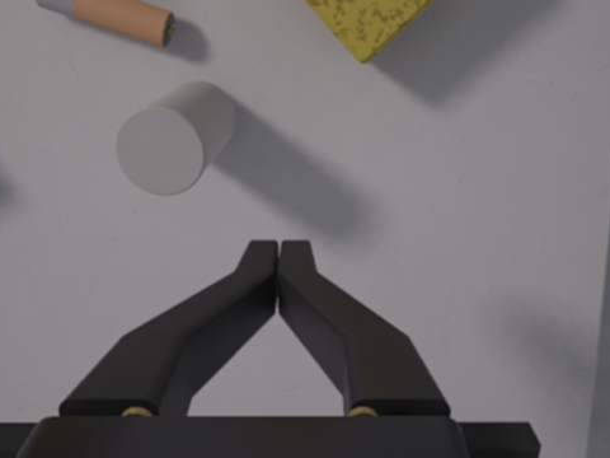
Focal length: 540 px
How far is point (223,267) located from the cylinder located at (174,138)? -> Roughly 3.9 inches
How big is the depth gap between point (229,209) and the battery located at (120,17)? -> Roughly 1.7 inches
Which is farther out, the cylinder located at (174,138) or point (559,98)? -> Point (559,98)
